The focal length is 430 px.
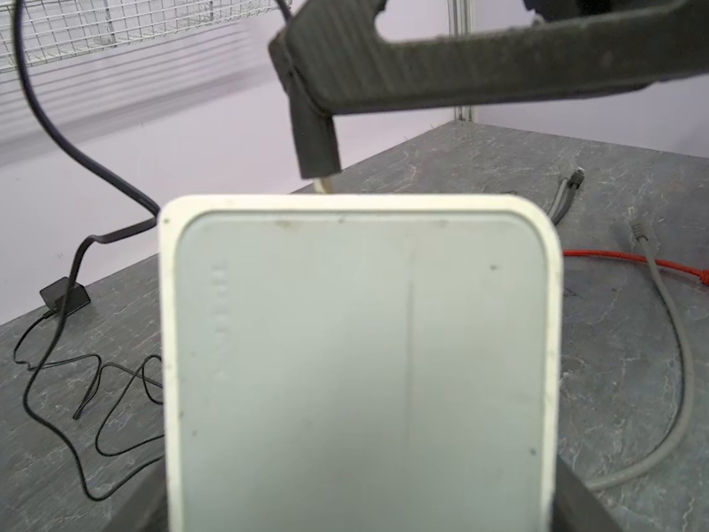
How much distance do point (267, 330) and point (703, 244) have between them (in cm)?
51.0

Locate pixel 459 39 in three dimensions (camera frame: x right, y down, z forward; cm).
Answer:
(1.8, -3.6, 7.0)

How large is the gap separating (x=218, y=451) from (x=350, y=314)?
30 millimetres

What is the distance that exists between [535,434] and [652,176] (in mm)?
613

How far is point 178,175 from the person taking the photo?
637 mm

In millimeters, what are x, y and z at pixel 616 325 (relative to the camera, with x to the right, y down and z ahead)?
(217, 45, 366)

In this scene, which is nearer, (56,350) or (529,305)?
(529,305)

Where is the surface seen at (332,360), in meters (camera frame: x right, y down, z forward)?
(-0.004, 0.014, 0.071)

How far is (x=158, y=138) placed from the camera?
60.7cm

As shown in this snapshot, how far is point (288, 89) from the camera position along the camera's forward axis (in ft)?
0.26

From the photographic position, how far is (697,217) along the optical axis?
470mm

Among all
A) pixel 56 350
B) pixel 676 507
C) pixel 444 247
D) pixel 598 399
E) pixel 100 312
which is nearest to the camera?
pixel 444 247

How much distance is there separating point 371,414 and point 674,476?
0.936 ft

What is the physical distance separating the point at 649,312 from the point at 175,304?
0.41 m

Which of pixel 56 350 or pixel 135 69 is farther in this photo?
pixel 135 69

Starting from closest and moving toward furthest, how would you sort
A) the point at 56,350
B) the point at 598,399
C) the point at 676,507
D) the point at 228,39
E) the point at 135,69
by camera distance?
the point at 676,507, the point at 598,399, the point at 56,350, the point at 135,69, the point at 228,39

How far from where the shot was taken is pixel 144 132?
59.5 centimetres

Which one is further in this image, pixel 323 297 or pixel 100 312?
pixel 100 312

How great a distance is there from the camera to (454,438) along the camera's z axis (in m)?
0.07

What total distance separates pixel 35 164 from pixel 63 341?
219mm

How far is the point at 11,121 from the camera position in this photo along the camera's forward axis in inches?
19.96

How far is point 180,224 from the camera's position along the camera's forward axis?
6.8 cm

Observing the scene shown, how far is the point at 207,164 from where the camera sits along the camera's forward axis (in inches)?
25.88
